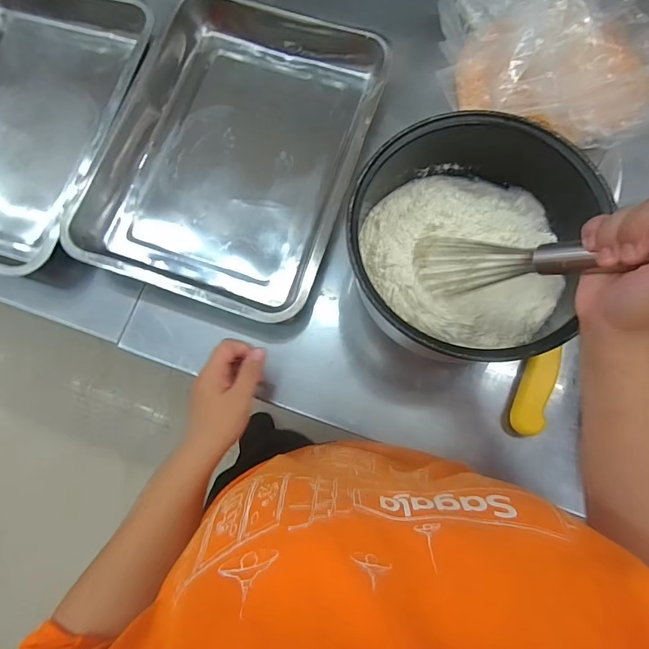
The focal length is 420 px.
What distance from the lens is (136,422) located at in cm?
138.9

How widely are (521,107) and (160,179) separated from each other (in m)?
0.436

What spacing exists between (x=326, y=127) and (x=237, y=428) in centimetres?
39.2

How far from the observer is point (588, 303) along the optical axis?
0.302 metres

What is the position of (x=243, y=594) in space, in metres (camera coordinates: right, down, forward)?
(-0.039, 0.130, 0.198)

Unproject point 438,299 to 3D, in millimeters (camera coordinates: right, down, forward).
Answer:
(117, -25, 435)

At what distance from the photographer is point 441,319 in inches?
16.85

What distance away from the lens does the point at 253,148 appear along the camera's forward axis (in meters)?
0.538

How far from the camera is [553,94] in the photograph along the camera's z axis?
46.8 cm

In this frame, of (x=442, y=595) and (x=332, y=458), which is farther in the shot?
(x=332, y=458)

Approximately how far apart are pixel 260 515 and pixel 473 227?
369mm

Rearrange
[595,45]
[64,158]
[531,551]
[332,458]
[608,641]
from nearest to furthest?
1. [608,641]
2. [531,551]
3. [332,458]
4. [595,45]
5. [64,158]

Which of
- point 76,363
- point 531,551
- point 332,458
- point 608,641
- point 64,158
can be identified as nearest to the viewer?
point 608,641

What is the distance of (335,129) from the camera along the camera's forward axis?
0.544m

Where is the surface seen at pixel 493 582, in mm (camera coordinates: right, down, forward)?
(80, 123, 198)

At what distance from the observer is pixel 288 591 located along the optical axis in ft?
0.646

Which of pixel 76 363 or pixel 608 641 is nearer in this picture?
pixel 608 641

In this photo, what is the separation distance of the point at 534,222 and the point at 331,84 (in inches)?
12.44

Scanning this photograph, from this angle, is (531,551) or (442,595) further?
(531,551)

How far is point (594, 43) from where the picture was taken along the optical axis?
0.433 meters

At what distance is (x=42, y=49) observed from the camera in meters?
0.588

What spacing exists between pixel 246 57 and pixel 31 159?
1.009ft

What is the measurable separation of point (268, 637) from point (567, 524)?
0.171 m
